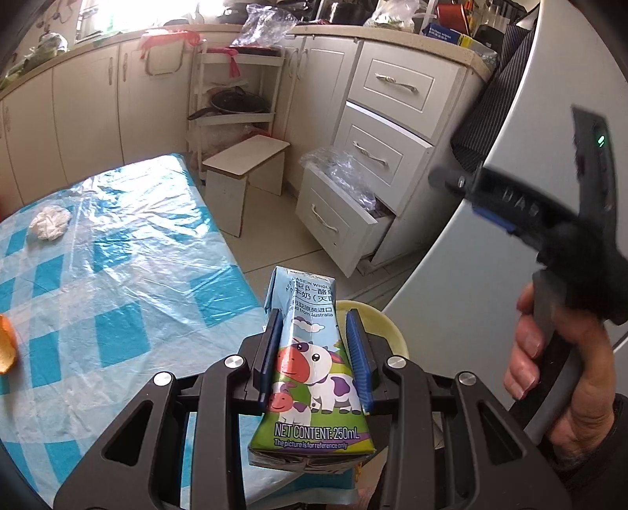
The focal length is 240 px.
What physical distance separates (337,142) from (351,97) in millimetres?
160

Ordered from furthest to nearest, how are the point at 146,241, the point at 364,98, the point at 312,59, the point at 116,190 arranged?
the point at 312,59
the point at 364,98
the point at 116,190
the point at 146,241

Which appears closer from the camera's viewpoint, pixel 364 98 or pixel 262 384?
pixel 262 384

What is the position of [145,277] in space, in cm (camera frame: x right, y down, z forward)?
(-16.7, 2.3, 20.0)

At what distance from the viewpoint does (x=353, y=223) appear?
63.4 cm

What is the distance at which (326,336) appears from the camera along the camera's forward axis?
0.100 m

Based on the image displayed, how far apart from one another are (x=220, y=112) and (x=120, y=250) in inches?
35.24

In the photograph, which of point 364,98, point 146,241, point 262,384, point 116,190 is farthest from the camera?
point 364,98

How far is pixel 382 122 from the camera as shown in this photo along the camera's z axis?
55.4 centimetres

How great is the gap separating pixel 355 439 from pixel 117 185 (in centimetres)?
43.1

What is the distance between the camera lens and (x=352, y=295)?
2.592 ft

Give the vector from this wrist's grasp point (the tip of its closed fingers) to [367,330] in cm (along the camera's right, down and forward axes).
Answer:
(11.3, 12.0, 33.9)

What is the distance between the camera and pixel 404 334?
515 millimetres

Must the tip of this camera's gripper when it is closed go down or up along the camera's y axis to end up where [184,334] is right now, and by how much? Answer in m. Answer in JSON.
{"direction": "down", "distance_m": 0.031}

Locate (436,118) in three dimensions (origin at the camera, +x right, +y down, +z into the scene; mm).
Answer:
(280, -309, 429)

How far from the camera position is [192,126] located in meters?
0.909

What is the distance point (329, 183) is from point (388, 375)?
651 millimetres

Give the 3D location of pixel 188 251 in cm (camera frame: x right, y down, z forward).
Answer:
(-13.2, -0.4, 23.6)

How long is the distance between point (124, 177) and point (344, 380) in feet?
1.415

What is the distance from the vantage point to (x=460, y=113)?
1.356ft

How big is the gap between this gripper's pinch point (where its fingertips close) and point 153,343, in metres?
0.141

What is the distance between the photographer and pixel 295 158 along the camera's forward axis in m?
0.941

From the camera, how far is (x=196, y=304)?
196mm

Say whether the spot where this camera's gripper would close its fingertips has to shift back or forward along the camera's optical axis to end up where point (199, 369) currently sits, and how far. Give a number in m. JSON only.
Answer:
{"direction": "forward", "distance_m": 0.027}

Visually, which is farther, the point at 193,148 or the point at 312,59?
the point at 193,148

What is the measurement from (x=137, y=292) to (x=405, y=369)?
232mm

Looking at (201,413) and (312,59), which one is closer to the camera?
(201,413)
